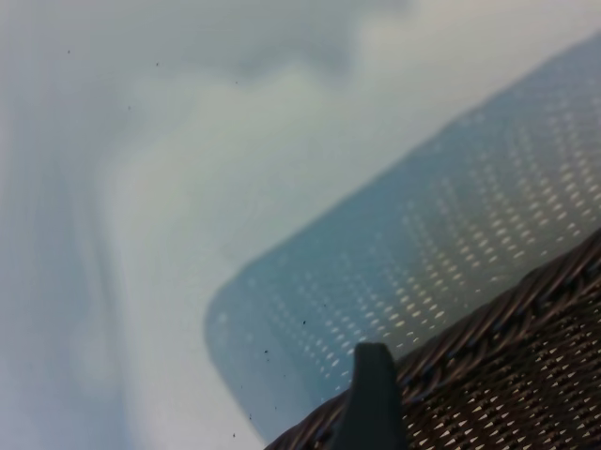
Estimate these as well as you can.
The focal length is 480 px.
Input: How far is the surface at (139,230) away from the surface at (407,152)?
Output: 12.8 centimetres or so.
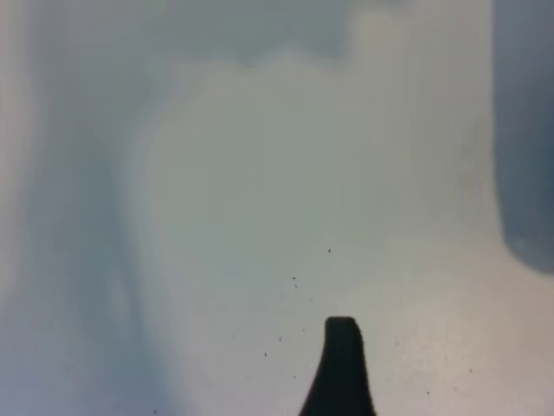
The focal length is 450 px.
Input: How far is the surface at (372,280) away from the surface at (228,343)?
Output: 8.4 centimetres or so.
